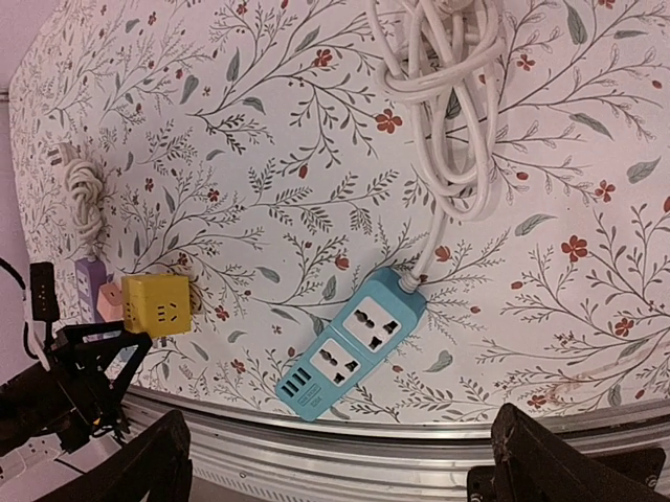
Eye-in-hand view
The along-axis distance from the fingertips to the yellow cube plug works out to 21.1 centimetres.
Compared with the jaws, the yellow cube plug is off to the left.
